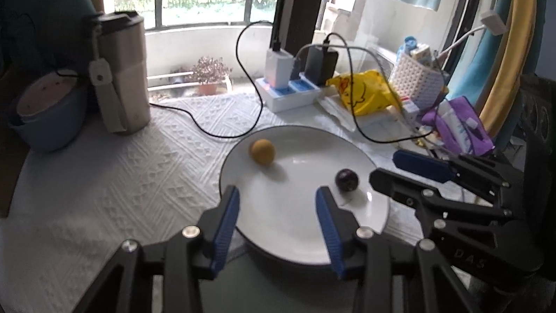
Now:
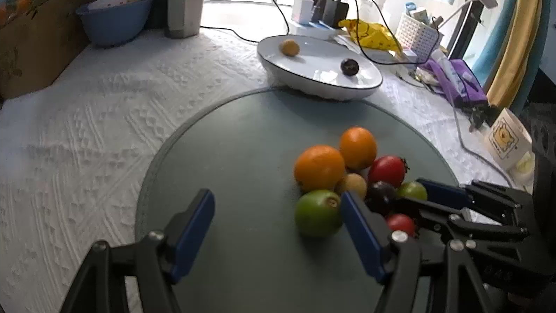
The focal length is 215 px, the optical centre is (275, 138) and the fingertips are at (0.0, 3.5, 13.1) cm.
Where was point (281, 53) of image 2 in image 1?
[252, 161]
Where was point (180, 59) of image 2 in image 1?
[128, 189]
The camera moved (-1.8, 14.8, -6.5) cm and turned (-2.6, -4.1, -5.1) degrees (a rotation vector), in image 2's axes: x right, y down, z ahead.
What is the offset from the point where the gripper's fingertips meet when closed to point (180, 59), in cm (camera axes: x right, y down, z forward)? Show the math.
Match in image 1: (128, 189)
Lens distortion: too large to triangulate
Depth: about 27.4 cm
Right of the camera: about -13.8 cm
Down from the camera: about -11.4 cm
From the fingertips = (right, down, depth) - fingertips = (-13.8, -11.4, 27.4) - (0.0, 3.5, 13.1) = (-13.8, -14.9, 14.3) cm
Between the fingers? no
